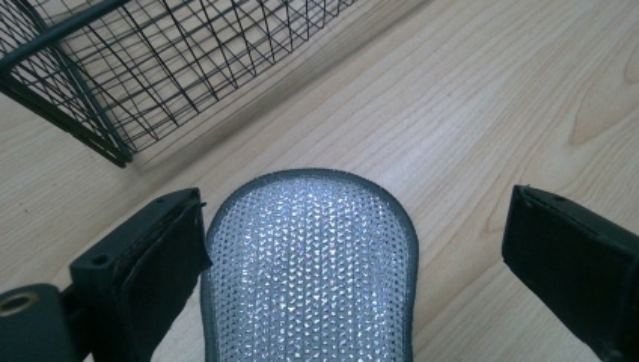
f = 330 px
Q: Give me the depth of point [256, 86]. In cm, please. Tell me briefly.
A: In camera coordinates, point [256, 86] has a depth of 19.6 cm.
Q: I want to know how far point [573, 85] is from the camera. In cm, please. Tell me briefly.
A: Looking through the camera, point [573, 85] is about 18.7 cm away.
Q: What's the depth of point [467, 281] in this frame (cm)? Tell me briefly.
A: Point [467, 281] is at a depth of 15.3 cm.
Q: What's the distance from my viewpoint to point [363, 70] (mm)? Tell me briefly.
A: Looking through the camera, point [363, 70] is about 197 mm away.
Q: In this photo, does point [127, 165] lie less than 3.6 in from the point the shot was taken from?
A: nope
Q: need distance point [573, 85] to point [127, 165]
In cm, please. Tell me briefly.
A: In the real scene, point [573, 85] and point [127, 165] are separated by 25.9 cm, point to point.
